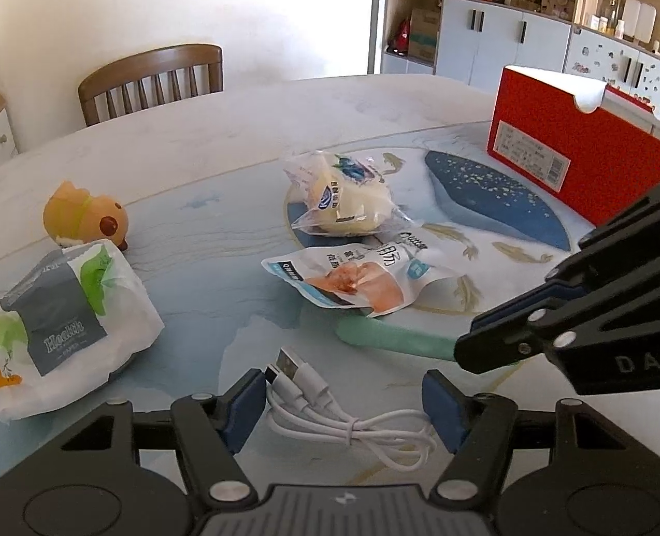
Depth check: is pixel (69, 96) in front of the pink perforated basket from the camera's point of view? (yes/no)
I can't spot any pink perforated basket.
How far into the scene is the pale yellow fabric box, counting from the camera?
No pale yellow fabric box in view, so I can't say.
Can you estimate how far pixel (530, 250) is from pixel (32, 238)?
A straight line from pixel (32, 238) to pixel (530, 250) would be 424 mm long.
